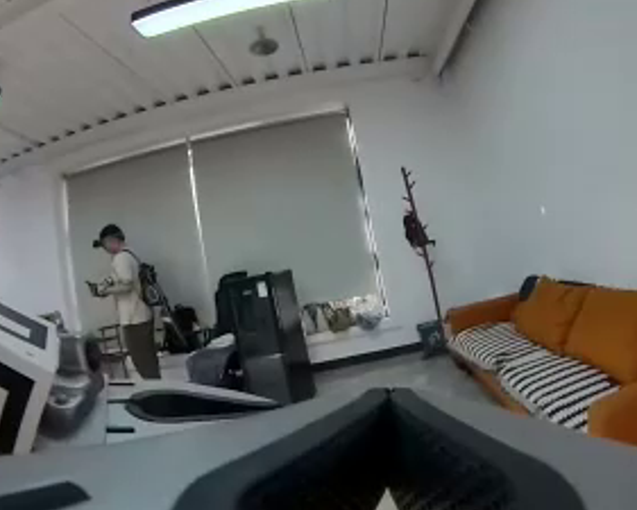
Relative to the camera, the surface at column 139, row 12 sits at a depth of 61.4in.
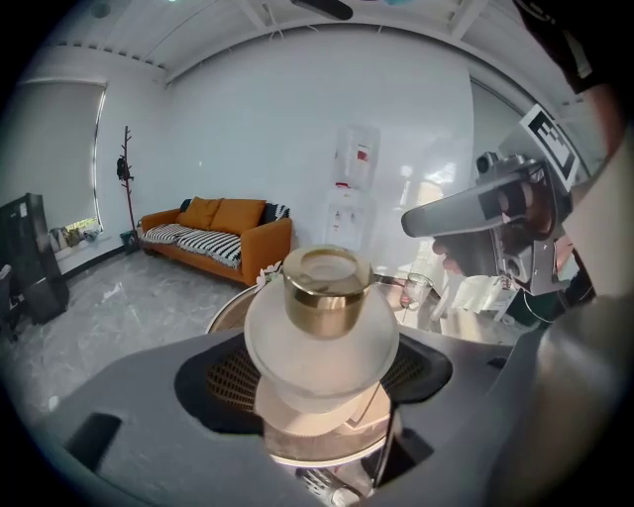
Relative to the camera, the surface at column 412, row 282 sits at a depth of 48.3in.
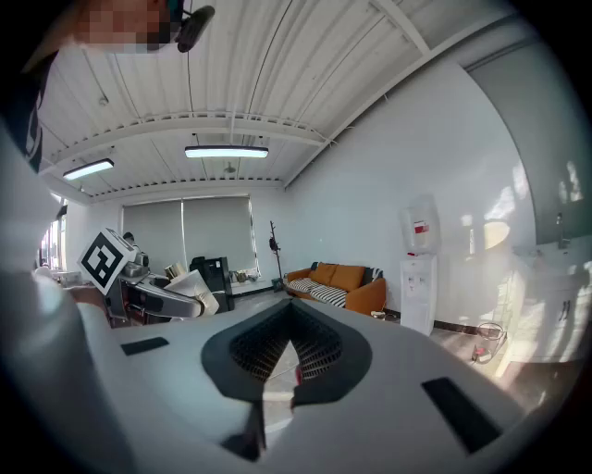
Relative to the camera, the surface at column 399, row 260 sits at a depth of 55.2in.
